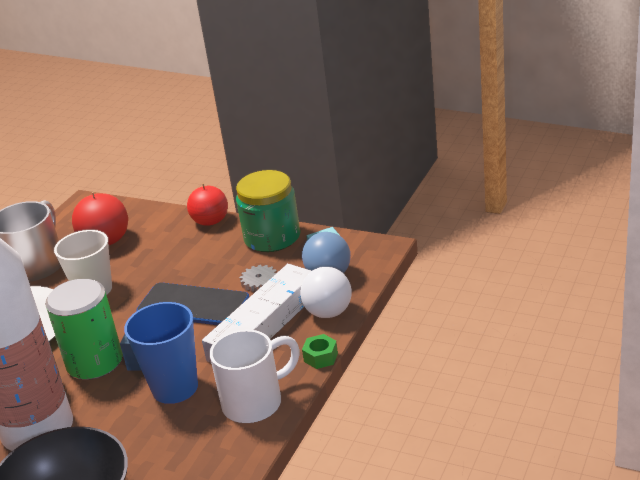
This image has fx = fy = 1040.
Operator: Estimate the distance between the camera and the phone at (198, 300). Round it. Reply in plain English.
Robot: Relative to the camera, the phone at (198, 300) sits at a depth of 1.4 m.
Operator: Estimate the camera's range to the jar at (267, 211). Round it. Reply in plain English.
Robot: The jar at (267, 211) lies at roughly 1.5 m from the camera.
Operator: The surface at (13, 228) or the cup at (167, 357), which one's closer? Reply in plain English.
Robot: Looking at the cup at (167, 357) and the surface at (13, 228), the camera sits closer to the cup at (167, 357).
Operator: Say which is nearer to the lens: the surface at (580, 246) or the can at (84, 328). Reply in plain English.
Robot: Of the surface at (580, 246) and the can at (84, 328), nearest the camera position is the can at (84, 328).
Operator: What's the camera's distance to the surface at (591, 109)? Round it. Reply in plain English.
Robot: The distance from the camera to the surface at (591, 109) is 3.3 m.
